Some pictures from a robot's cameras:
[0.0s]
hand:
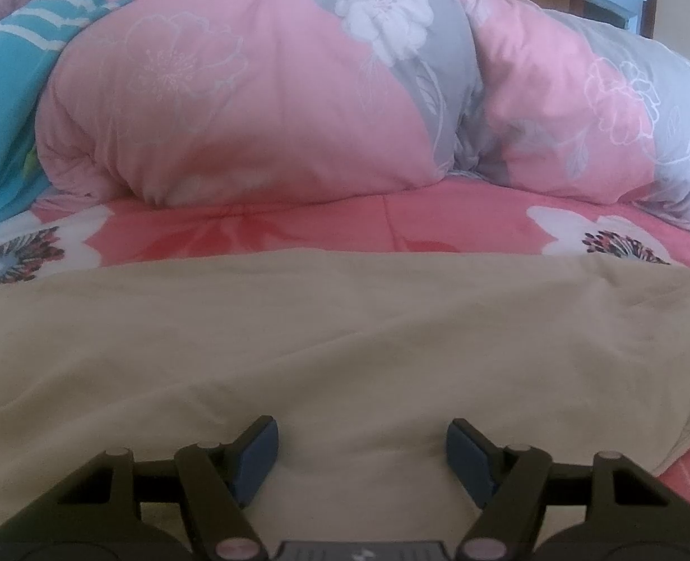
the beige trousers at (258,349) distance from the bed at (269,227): 17.0 cm
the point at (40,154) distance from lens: 32.1 cm
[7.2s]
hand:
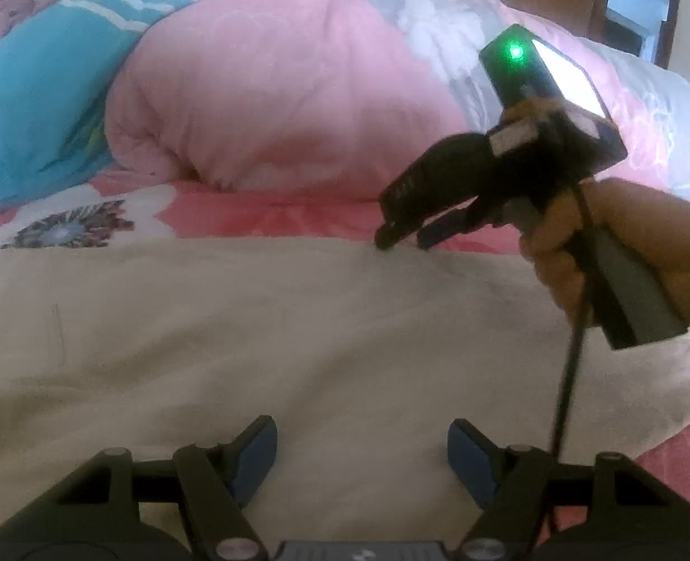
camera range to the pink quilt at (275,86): 34.1 cm
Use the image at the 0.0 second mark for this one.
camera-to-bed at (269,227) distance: 35.1 cm
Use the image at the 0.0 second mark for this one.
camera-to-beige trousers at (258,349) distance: 20.2 cm
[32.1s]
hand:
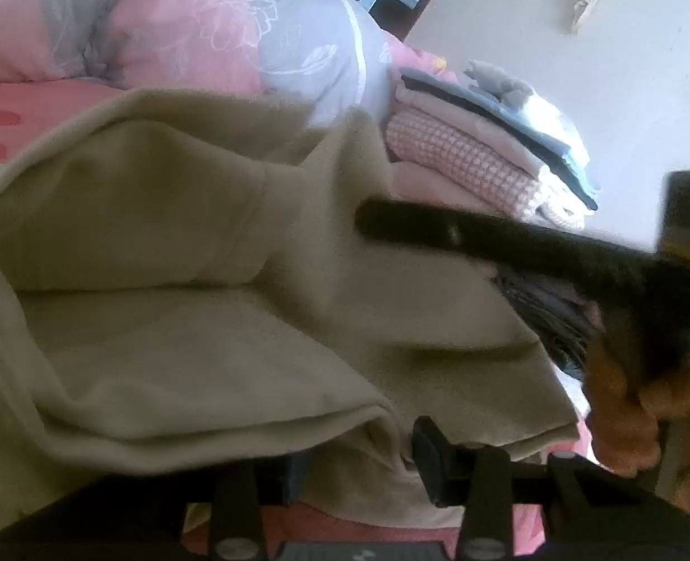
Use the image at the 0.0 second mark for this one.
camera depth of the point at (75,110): 29.4 cm
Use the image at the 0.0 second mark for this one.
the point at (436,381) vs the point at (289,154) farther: The point at (289,154)
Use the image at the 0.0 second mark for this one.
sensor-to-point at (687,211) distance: 44.8 cm
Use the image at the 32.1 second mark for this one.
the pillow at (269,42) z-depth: 48.5 cm
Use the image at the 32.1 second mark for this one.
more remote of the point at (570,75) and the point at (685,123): The point at (570,75)
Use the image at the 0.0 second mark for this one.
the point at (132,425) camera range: 14.6 cm
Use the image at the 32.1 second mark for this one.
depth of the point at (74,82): 42.0 cm
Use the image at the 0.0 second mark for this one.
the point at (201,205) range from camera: 36.2 cm
